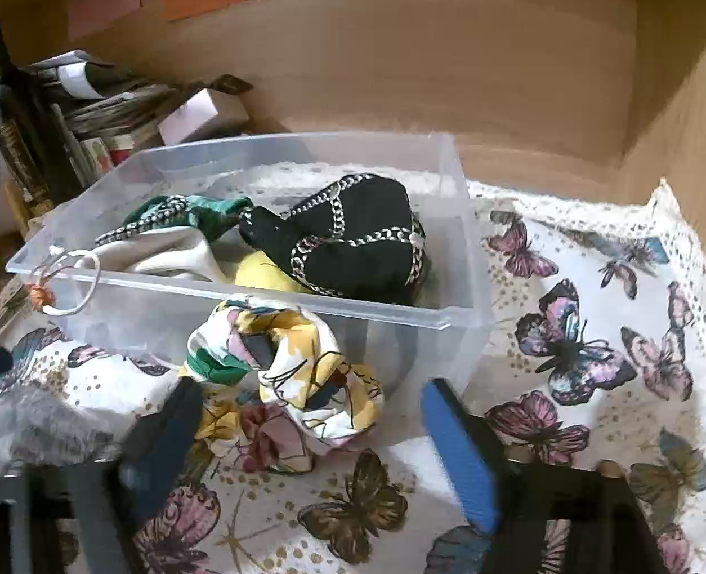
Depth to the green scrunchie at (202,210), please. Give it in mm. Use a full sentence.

The camera is separated from the green scrunchie at (202,210) by 200 mm.

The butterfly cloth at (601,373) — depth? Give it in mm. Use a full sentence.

The distance from the camera to the butterfly cloth at (601,373) is 155 mm.

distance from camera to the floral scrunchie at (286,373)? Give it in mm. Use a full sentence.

The floral scrunchie at (286,373) has a depth from the camera of 95 mm.

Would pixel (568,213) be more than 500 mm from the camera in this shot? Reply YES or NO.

NO.

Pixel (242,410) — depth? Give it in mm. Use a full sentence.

From the lens, pixel (242,410) is about 125 mm away.

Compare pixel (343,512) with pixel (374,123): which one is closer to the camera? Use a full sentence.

In this photo, of pixel (343,512) and pixel (374,123), the one closer to the camera is pixel (343,512).

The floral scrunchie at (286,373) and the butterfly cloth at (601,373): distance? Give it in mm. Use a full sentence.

The distance of the floral scrunchie at (286,373) from the butterfly cloth at (601,373) is about 172 mm.

